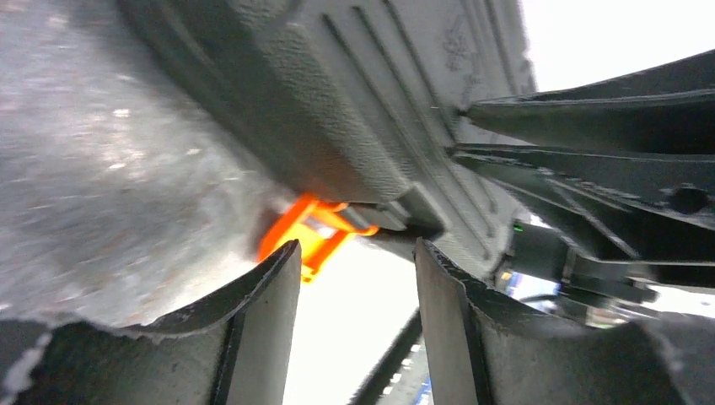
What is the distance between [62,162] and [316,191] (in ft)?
0.27

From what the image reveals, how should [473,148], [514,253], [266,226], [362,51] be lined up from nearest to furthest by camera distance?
[362,51] < [473,148] < [266,226] < [514,253]

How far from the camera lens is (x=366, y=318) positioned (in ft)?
0.81

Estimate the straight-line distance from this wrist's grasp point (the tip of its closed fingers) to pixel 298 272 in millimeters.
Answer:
28

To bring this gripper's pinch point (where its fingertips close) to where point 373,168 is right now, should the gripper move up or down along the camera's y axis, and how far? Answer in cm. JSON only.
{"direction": "up", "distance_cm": 3.0}

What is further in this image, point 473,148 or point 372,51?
point 473,148

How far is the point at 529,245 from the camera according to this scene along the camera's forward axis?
0.42 meters

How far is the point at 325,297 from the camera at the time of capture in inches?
8.26

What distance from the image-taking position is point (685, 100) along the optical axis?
0.11 m

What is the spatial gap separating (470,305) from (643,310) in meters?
0.38

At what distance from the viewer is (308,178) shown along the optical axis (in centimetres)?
14.0

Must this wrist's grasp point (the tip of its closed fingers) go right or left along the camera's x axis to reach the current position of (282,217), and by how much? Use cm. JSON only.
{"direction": "left", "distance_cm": 3.5}

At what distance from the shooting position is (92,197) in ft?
0.37

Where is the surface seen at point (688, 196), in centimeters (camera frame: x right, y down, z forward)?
(9.1, -0.2, 10.1)

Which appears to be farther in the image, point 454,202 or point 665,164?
point 454,202

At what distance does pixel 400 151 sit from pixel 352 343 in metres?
0.16

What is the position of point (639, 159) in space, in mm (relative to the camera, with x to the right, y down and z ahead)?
(84, -14, 111)

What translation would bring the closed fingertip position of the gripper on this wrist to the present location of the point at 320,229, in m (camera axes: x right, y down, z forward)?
(-0.019, -0.005, 0.035)

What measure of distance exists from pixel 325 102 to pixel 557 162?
83mm

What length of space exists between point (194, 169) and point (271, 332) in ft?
0.24

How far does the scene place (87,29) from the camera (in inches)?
4.11

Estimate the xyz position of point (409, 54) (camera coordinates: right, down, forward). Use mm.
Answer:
(15, -49, 120)

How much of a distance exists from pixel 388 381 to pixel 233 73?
262 mm

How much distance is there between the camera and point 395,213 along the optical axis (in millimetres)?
154

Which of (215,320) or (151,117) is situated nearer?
(215,320)

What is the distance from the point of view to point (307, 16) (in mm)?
84

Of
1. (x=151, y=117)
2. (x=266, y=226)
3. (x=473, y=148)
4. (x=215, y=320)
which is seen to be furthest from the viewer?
(x=266, y=226)
